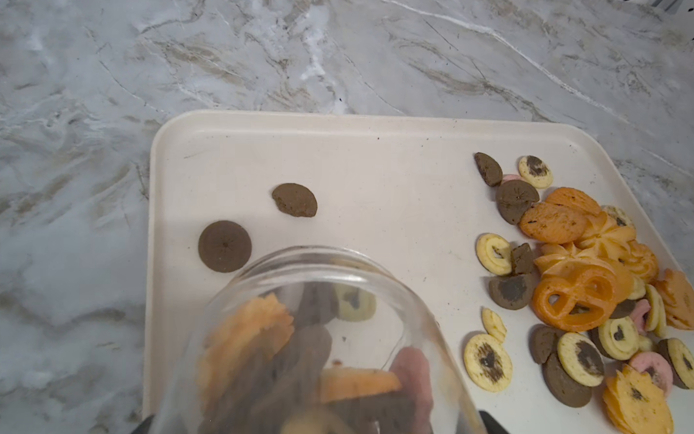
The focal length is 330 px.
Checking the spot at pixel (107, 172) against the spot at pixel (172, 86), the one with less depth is the spot at pixel (107, 172).
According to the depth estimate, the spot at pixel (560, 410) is 19.7 centimetres from the camera.
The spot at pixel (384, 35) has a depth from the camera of 34.4 centimetres.
